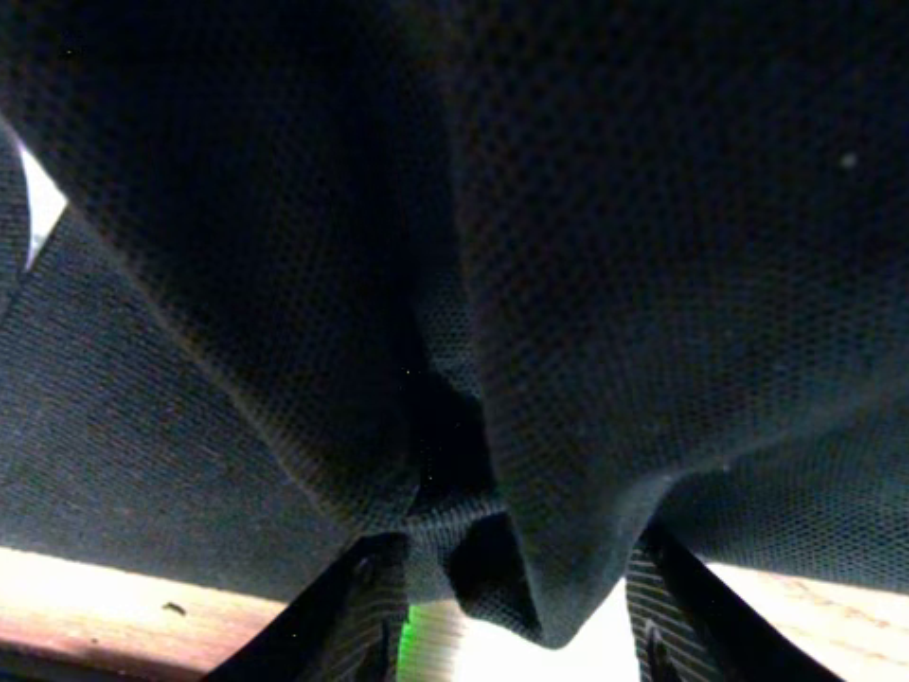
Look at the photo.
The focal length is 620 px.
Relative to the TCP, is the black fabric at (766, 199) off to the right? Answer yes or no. Yes.
